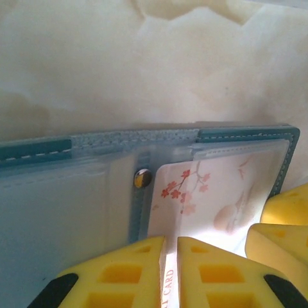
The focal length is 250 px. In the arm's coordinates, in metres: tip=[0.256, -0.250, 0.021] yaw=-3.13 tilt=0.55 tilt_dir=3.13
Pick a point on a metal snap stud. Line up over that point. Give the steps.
Metal snap stud: pixel (141, 177)
Where the gripper would land: (167, 244)
Offset right in the picture ≈ -0.009 m
Offset up in the picture ≈ 0.031 m
Picture right, in the arm's axes = (cos(yaw), sin(yaw)) = (cos(-3.13), sin(-3.13)) = (-1.000, -0.012)
Picture up, in the arm's axes = (-sin(yaw), cos(yaw)) = (0.012, -1.000)
Move = offset right · picture right + offset up · picture up = -0.009 · (-1.000, -0.012) + 0.031 · (0.012, -1.000) = (0.009, -0.031) m
Goal = tip + move = (0.256, -0.250) + (0.009, -0.031) = (0.265, -0.281) m
Length of the move = √(0.009² + (-0.031)²) = 0.032 m
Already lined up (within 0.02 m)? 0.032 ≥ 0.02, so no
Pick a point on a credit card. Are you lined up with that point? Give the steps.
Credit card: pixel (214, 193)
Where the gripper would land: (167, 244)
Offset right in the picture ≈ 0.021 m
Offset up in the picture ≈ 0.016 m
Picture right, in the arm's axes = (cos(yaw), sin(yaw)) = (cos(-3.13), sin(-3.13)) = (-1.000, -0.012)
Picture up, in the arm's axes = (-sin(yaw), cos(yaw)) = (0.012, -1.000)
Move = offset right · picture right + offset up · picture up = 0.021 · (-1.000, -0.012) + 0.016 · (0.012, -1.000) = (-0.021, -0.016) m
Goal = tip + move = (0.256, -0.250) + (-0.021, -0.016) = (0.235, -0.266) m
Length of the move = √((-0.021)² + (-0.016)²) = 0.026 m
Lined up (within 0.02 m)? 0.026 ≥ 0.02, so no
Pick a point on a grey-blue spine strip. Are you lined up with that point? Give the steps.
Grey-blue spine strip: pixel (135, 137)
Where the gripper would land: (167, 244)
Offset right in the picture ≈ -0.009 m
Offset up in the picture ≈ 0.043 m
Picture right, in the arm's axes = (cos(yaw), sin(yaw)) = (cos(-3.13), sin(-3.13)) = (-1.000, -0.012)
Picture up, in the arm's axes = (-sin(yaw), cos(yaw)) = (0.012, -1.000)
Move = offset right · picture right + offset up · picture up = -0.009 · (-1.000, -0.012) + 0.043 · (0.012, -1.000) = (0.010, -0.043) m
Goal = tip + move = (0.256, -0.250) + (0.010, -0.043) = (0.266, -0.293) m
Length of the move = √(0.010² + (-0.043)²) = 0.044 m
Lined up (within 0.02 m)? 0.044 ≥ 0.02, so no
